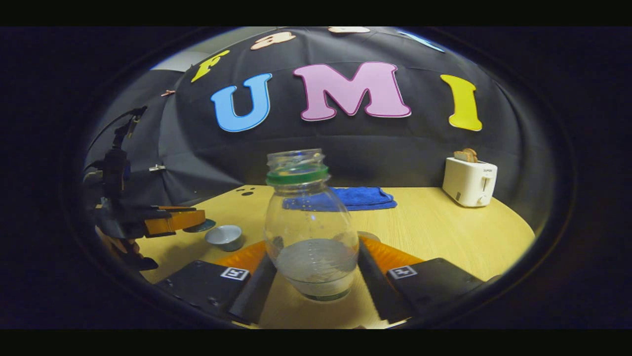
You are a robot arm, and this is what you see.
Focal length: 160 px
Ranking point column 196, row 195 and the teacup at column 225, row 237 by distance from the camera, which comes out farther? Of point column 196, row 195 and the teacup at column 225, row 237, the more distant from the viewpoint is point column 196, row 195.
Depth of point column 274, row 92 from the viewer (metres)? The estimated depth of point column 274, row 92 from the camera is 0.486 m.
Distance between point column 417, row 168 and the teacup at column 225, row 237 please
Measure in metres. The 3D distance between point column 417, row 168 and the teacup at column 225, row 237 comes to 0.642 m.
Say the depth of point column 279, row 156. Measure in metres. The camera sees point column 279, row 156 at a depth of 0.092 m.
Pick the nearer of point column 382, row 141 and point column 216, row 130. Measured from the camera, the closer of point column 382, row 141 and point column 216, row 130 is point column 382, row 141.
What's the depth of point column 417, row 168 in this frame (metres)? In this image, the depth of point column 417, row 168 is roughly 0.499 m.
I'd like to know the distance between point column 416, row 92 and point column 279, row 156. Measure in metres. Taking depth into account, point column 416, row 92 and point column 279, row 156 are 0.596 m apart.
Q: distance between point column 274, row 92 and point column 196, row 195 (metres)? Point column 274, row 92 and point column 196, row 195 are 0.698 m apart.
